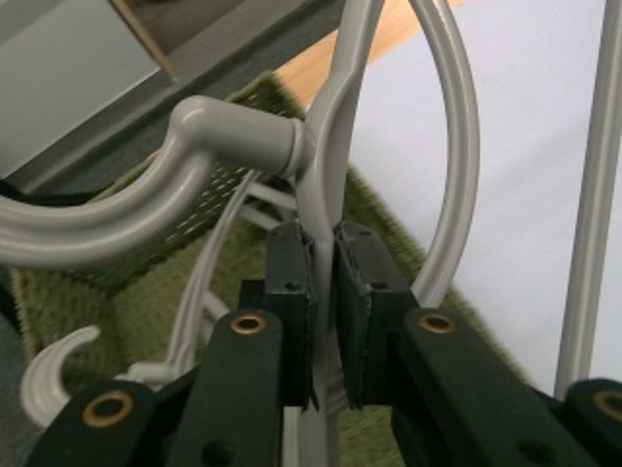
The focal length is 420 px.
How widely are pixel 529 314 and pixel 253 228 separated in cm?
23.6

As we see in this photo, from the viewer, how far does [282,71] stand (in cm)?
50.5

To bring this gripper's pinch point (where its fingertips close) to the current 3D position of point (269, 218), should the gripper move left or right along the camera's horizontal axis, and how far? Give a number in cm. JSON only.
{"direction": "left", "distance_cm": 3.8}

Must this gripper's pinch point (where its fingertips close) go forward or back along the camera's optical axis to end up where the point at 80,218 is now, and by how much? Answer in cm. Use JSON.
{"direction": "back", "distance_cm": 3.1}

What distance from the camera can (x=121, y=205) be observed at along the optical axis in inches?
3.27

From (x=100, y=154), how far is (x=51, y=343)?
49.65 inches

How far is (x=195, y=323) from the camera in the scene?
1.185ft

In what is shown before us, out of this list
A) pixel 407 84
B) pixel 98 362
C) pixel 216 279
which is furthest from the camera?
pixel 407 84

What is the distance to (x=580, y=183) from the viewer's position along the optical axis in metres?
0.350

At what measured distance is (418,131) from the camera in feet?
1.327

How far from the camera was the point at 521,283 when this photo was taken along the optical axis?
329 mm

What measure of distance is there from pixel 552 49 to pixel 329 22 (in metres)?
1.099

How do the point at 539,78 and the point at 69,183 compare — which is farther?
the point at 69,183

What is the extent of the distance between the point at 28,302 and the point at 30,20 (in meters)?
1.125

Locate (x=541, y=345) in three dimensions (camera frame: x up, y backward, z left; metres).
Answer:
(-0.079, -0.310, -0.161)

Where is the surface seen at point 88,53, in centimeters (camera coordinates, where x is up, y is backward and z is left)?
(53.9, -119.9, 66.7)

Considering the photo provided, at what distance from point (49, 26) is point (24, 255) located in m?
1.342

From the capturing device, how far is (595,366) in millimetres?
298

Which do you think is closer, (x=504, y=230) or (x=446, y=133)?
(x=504, y=230)

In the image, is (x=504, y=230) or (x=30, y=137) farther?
(x=30, y=137)

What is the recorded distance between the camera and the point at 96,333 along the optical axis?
0.280 meters

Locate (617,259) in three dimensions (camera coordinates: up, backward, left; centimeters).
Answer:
(-1.9, -32.1, -22.0)

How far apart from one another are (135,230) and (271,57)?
140.5cm

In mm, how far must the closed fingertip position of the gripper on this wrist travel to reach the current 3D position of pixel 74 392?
266

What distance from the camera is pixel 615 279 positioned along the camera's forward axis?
31.6 centimetres

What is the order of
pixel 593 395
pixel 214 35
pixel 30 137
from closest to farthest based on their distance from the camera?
pixel 593 395
pixel 30 137
pixel 214 35

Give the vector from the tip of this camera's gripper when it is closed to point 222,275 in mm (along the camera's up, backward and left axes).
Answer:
(-33, -273, 83)
